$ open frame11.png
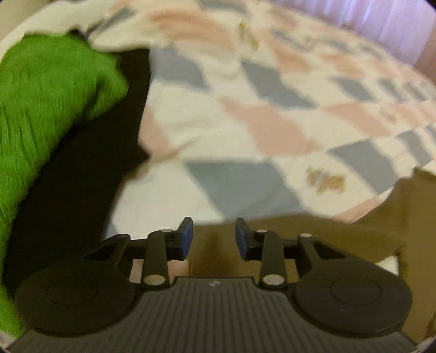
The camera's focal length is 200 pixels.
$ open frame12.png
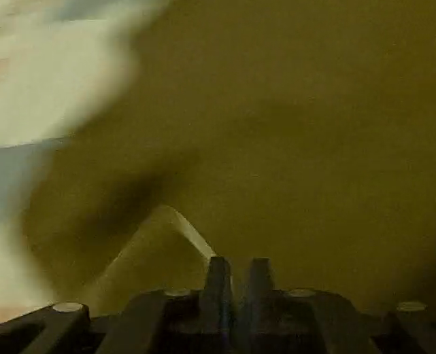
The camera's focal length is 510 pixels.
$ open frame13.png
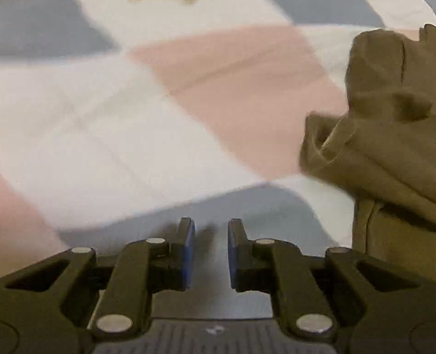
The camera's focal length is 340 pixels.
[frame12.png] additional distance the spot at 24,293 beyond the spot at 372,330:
13.5 cm
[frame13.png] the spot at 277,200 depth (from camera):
19.4 cm
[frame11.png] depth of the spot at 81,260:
6.1 cm
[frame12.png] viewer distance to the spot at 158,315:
9.5 cm
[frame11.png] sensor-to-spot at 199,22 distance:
33.3 cm
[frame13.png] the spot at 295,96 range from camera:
21.9 cm
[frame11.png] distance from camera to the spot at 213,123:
29.2 cm
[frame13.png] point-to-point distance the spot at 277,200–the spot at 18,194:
14.0 cm
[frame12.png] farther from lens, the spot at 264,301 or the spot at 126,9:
the spot at 126,9
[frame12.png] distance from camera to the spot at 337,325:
8.9 cm
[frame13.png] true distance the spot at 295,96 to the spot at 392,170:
8.0 cm
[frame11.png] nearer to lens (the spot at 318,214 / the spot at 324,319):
the spot at 324,319
